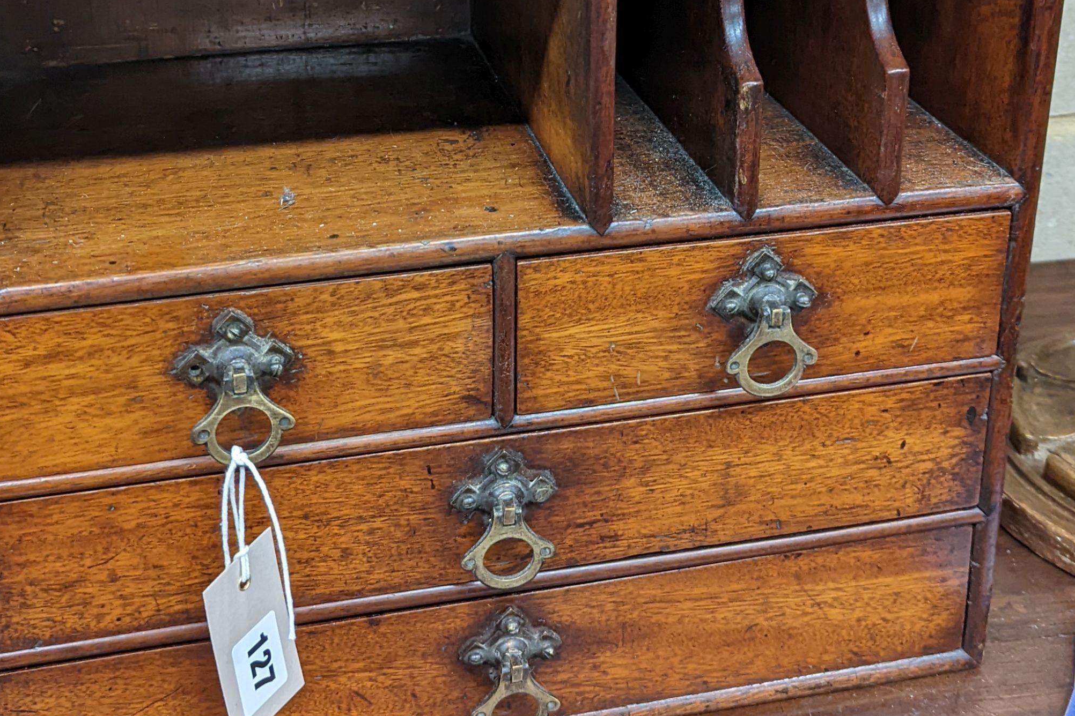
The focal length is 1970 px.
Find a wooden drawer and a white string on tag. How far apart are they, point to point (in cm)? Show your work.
Wooden drawer: pixel (424, 539), depth ≈ 58.6 cm
White string on tag: pixel (238, 515), depth ≈ 55.8 cm
Difference in the image plane ≈ 5.4 cm
Depth difference = 58.6 - 55.8 = 2.8 cm
Straight-line distance = √(difference in the image plane² + depth difference²) = √(5.4² + 2.8²) = 6.1 cm
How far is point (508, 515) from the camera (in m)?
0.57
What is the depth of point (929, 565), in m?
0.63
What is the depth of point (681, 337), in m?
0.58
